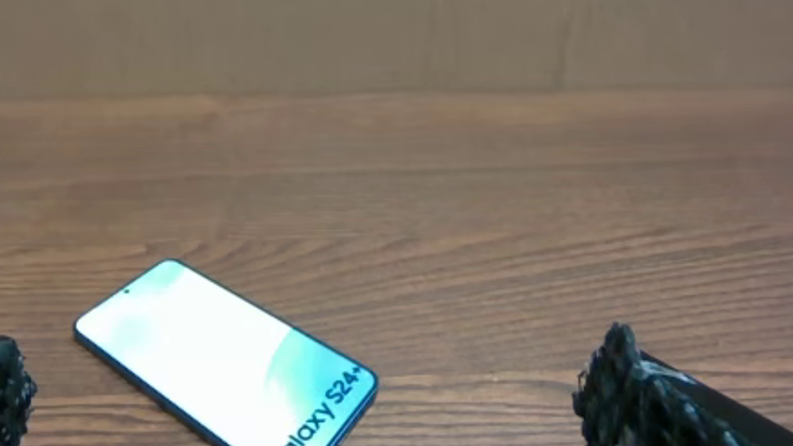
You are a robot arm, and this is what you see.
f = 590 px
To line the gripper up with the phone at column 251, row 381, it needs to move 1.2 in to the left.
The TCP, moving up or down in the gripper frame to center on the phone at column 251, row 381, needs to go 6.0 in down.
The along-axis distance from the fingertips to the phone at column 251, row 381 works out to 5.6 in.
